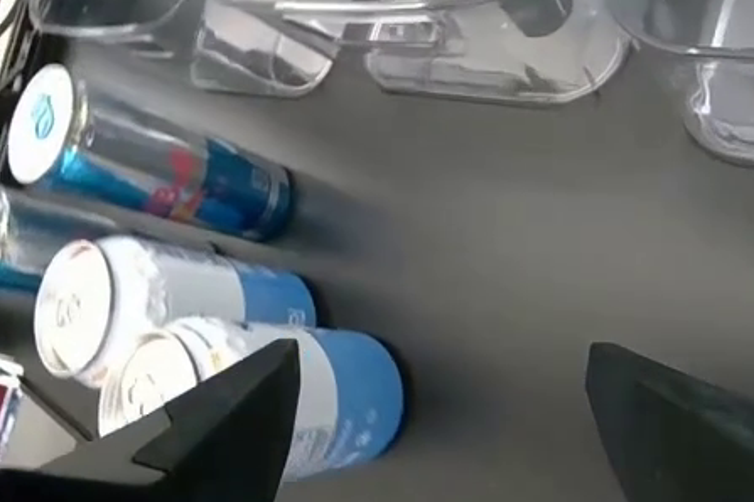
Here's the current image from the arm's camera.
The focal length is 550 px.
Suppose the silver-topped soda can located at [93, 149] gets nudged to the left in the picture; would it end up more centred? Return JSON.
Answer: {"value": "no"}
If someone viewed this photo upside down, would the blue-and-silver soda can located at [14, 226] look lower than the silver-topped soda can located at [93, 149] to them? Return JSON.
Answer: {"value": "no"}
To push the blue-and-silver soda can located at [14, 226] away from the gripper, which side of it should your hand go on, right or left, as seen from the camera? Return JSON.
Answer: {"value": "right"}
